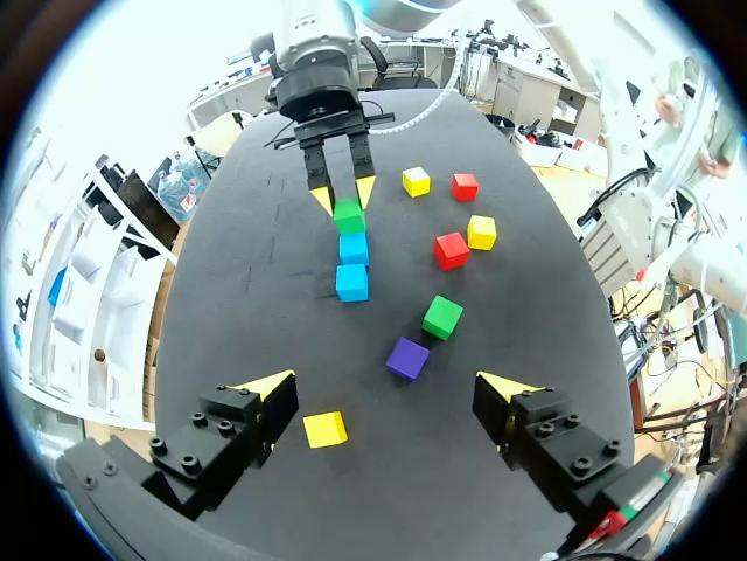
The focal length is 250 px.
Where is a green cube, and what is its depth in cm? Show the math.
Location: (441, 316)
Opposite edges: (427, 310), (455, 324)
Span in pixels = sqrt((455 - 427)^2 + (324 - 310)^2) = 31 px
Actual span ≈ 3.1 cm
Depth = focal length * actual span / span in pixels = 250 * 3.1 / 31 = 25.0 cm
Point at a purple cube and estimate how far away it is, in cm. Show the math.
Location: (409, 357)
Opposite edges: (392, 352), (422, 366)
Span in pixels = sqrt((422 - 392)^2 + (366 - 352)^2) = 33 px
Actual span ≈ 3.0 cm
Depth = focal length * actual span / span in pixels = 250 * 3.0 / 33 = 22.7 cm
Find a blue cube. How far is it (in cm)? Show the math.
Location: (351, 275)
Opposite edges: (336, 282), (367, 282)
Span in pixels = 367 - 336 = 31 px
Actual span ≈ 3.2 cm
Depth = focal length * actual span / span in pixels = 250 * 3.2 / 31 = 25.8 cm
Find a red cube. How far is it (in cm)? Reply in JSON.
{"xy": [452, 251], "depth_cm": 26.4}
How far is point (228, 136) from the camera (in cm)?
113.4
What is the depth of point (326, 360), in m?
0.246
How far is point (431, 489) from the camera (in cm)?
17.7
